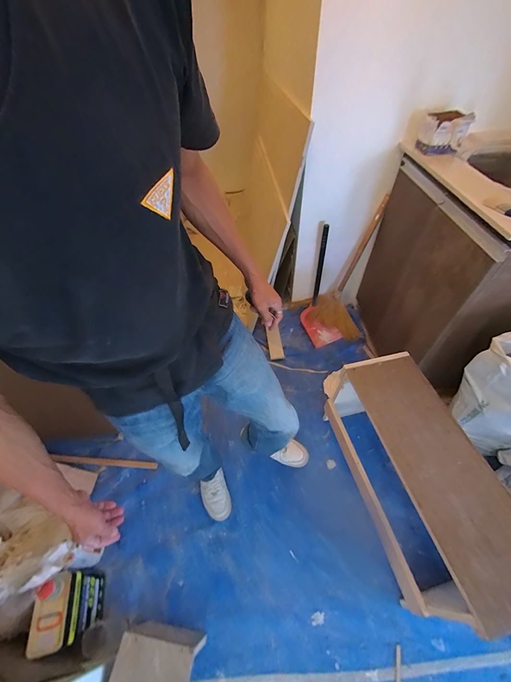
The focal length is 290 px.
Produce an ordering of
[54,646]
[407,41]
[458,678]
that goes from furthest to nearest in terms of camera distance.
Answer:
1. [407,41]
2. [458,678]
3. [54,646]

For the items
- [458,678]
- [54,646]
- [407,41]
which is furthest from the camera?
[407,41]

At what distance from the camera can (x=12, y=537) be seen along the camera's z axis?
919 millimetres

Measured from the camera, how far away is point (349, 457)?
3.528 feet

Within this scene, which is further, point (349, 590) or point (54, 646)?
point (349, 590)

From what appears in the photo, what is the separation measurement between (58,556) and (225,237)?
0.985 m

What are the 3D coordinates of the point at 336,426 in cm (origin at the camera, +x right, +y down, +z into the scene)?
(32.8, 34.5, 115.5)

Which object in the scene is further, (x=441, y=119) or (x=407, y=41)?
(x=407, y=41)

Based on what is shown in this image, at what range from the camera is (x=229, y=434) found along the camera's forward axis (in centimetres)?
129.6

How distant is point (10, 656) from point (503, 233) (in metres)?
1.652

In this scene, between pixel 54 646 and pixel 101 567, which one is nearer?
pixel 54 646

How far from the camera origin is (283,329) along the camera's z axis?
1.669m

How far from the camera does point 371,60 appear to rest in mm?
1152

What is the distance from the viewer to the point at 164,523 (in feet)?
3.578

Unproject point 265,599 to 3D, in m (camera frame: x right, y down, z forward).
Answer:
(0.035, 0.868, 0.957)

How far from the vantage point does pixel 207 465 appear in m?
0.974

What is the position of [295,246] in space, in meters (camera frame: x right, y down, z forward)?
(0.208, -0.487, 1.478)

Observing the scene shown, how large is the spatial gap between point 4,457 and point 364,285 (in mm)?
1615

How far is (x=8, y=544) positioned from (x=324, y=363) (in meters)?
1.395

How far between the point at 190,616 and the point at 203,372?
946mm

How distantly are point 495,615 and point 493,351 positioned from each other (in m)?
0.632

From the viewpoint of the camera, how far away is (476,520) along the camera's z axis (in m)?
0.729

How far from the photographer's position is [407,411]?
2.974 feet
